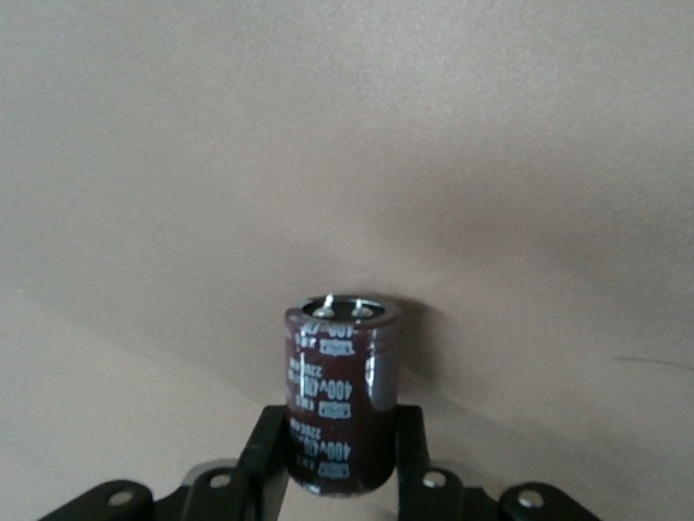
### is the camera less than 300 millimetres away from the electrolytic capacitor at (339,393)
Yes.

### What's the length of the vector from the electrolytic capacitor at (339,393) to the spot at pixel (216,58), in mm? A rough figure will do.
About 104 millimetres.

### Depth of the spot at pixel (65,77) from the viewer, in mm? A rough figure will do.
About 184 millimetres.

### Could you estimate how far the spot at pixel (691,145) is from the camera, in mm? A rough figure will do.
About 129 millimetres.

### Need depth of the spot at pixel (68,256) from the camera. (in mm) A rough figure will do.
About 201 millimetres.

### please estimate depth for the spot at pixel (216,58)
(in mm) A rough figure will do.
About 165 millimetres.

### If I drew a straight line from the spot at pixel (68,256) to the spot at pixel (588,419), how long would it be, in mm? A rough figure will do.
About 180 millimetres.

